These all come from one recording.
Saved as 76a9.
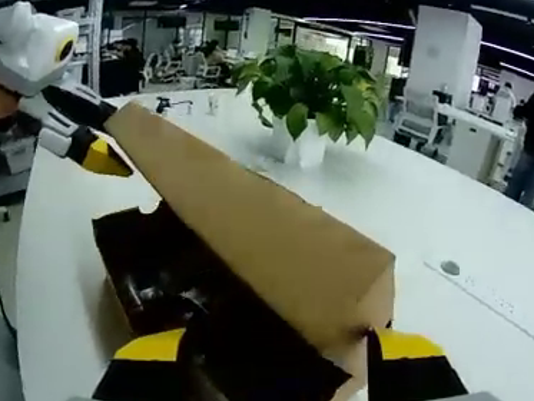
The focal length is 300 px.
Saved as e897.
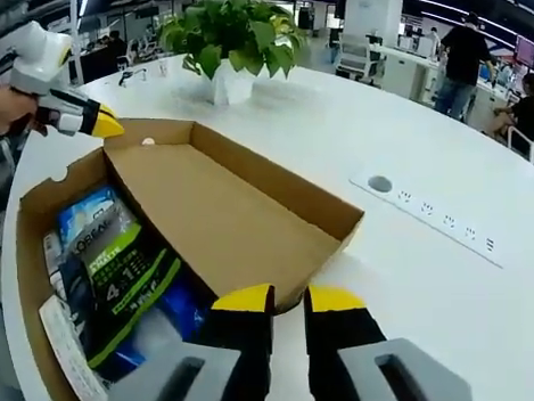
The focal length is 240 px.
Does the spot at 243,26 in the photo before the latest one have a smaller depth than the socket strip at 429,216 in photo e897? No
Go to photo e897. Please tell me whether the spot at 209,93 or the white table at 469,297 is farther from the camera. The spot at 209,93
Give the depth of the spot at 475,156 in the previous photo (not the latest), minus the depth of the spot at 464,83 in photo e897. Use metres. 0.91 m
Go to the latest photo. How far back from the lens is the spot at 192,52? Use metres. 0.47 m
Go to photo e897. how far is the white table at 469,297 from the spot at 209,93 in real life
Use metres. 0.69 m
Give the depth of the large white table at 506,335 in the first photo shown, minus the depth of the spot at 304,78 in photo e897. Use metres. -0.52 m
